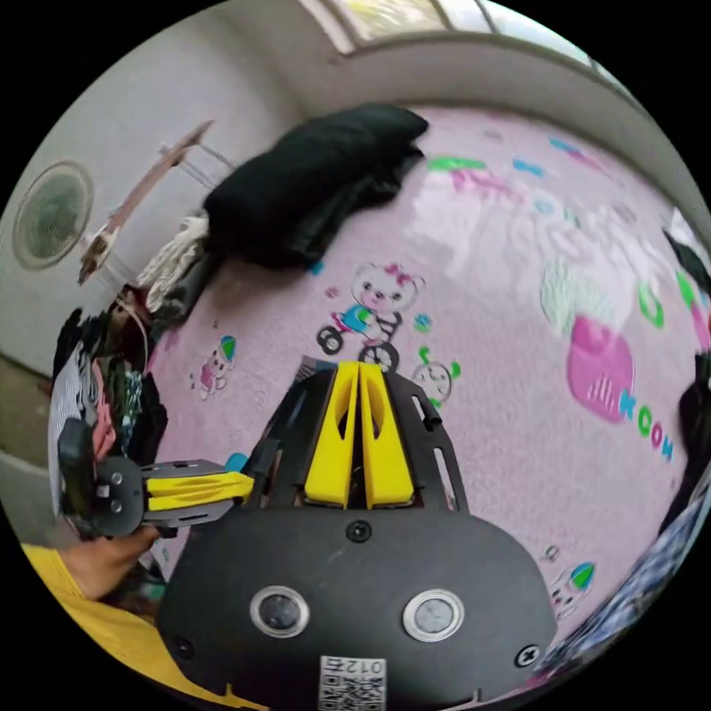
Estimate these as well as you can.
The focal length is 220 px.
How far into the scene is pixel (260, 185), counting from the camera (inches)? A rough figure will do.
around 12in
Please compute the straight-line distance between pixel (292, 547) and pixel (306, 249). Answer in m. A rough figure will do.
around 0.41m
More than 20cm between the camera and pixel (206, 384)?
yes
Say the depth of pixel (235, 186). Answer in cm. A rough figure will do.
around 30cm
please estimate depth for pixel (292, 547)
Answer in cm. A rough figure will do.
around 4cm
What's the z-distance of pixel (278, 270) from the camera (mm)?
around 453mm
